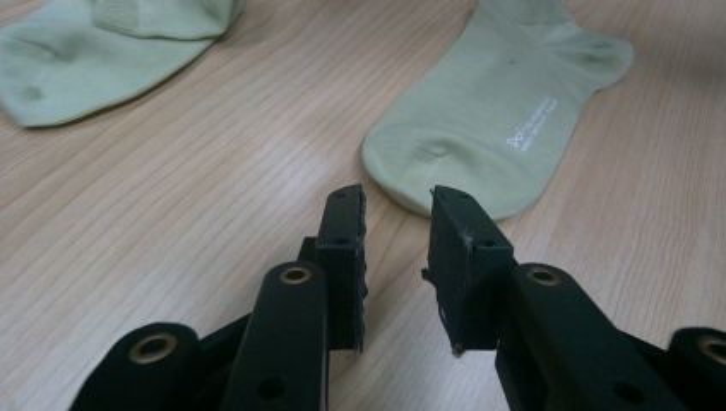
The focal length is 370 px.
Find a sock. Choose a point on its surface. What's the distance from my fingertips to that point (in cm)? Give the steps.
Where the fingertips would meet: pixel (394, 230), depth ~ 11.4 cm
Sock: pixel (473, 134), depth ~ 17.4 cm
Ahead = object depth - fingertip depth = 17.4 - 11.4 = 6.0 cm
Right of the fingertips ~ 4.2 cm
Down from the fingertips ~ -4.1 cm
Distance = sqrt(ahead**2 + right**2 + down**2) = sqrt(6.0**2 + 4.2**2 + (-4.1)**2) = 8.4 cm
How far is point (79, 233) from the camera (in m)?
0.127
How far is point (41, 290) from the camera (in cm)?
11.6
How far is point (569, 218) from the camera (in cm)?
15.9
